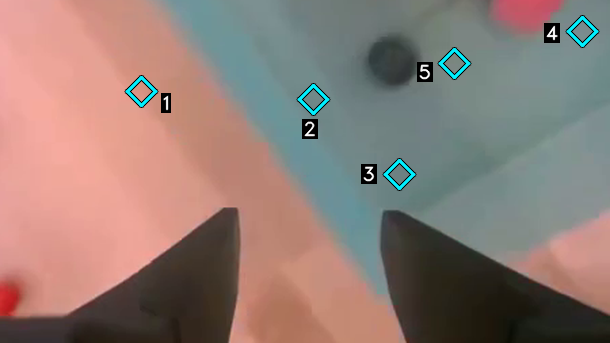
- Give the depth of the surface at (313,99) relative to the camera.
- ~24.8 centimeters
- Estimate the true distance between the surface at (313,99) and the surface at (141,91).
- ~10.1 centimeters
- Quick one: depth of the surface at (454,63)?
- ~23.8 centimeters
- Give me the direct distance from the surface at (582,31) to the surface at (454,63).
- ~6.1 centimeters
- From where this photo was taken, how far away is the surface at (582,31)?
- ~22.9 centimeters
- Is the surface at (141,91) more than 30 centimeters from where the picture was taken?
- no
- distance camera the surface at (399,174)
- ~25.7 centimeters
